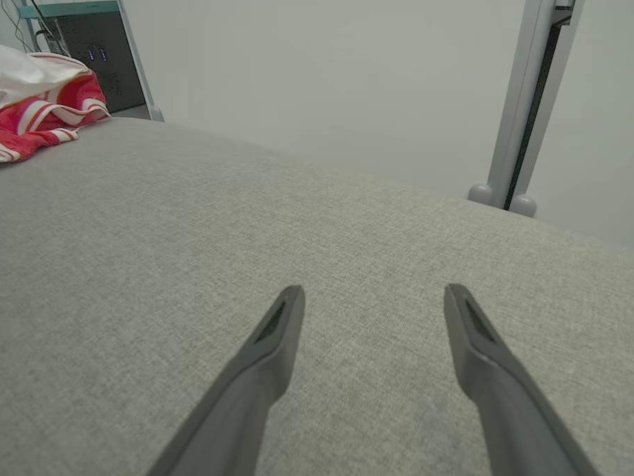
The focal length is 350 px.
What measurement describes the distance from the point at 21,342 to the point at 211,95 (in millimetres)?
886

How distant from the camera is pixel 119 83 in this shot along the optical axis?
2101 mm

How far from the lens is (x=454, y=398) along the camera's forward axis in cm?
11.1

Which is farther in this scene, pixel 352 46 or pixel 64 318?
pixel 352 46

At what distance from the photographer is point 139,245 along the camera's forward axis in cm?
20.7

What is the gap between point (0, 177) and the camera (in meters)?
0.319

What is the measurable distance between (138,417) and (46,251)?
137 millimetres

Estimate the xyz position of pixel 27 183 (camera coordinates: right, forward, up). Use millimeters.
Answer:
(-225, 301, 42)

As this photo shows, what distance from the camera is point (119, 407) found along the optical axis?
0.121m

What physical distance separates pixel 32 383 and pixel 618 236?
63.6 cm

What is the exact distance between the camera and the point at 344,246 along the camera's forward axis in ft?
0.642

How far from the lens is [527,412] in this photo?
5.8cm

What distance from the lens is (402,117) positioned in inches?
23.96

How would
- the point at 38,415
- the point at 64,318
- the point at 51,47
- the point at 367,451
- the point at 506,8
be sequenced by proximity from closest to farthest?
the point at 367,451 → the point at 38,415 → the point at 64,318 → the point at 506,8 → the point at 51,47

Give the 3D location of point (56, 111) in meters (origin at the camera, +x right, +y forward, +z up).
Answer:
(-0.288, 0.431, 0.140)

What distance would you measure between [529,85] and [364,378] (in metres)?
0.516

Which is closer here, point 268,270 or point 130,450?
point 130,450

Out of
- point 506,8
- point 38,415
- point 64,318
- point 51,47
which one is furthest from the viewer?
point 51,47

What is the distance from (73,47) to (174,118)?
129.5 cm

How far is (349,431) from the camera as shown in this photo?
10.5cm

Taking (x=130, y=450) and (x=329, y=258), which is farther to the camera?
(x=329, y=258)

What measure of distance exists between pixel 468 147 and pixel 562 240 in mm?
394

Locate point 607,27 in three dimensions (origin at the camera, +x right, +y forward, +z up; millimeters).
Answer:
(344, 374, 254)
